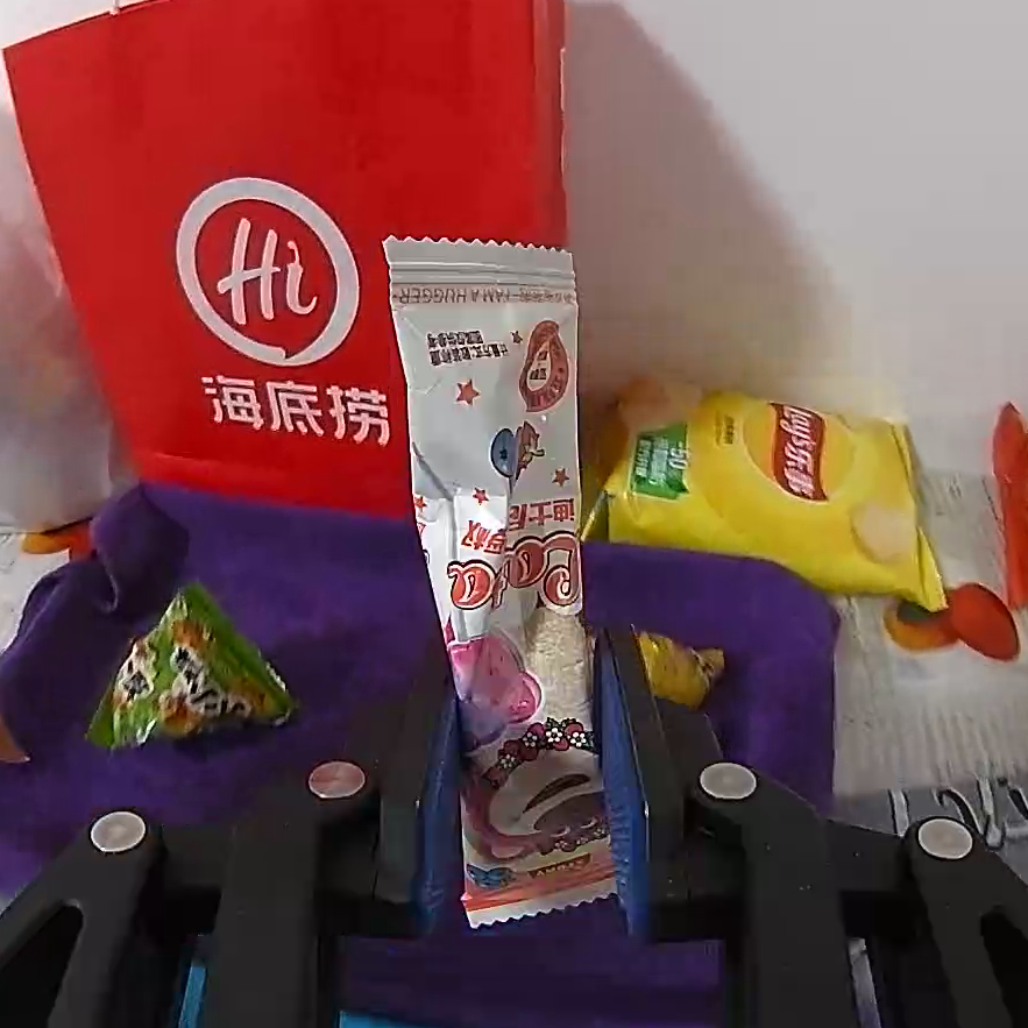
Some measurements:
(1) Which side of the red paper bag at (229, 150) would you tap to send it away from the middle of the picture, left or right?
Solution: Right.
(2) Drag the red paper bag at (229, 150) horizontally toward the nearest side edge of the frame. Which of its sides is at the front, left or right?
Solution: Left.
(3) Would the purple cloth at (333, 596) appear on the left or right if this photo were shown unmirrored?
Solution: Left.
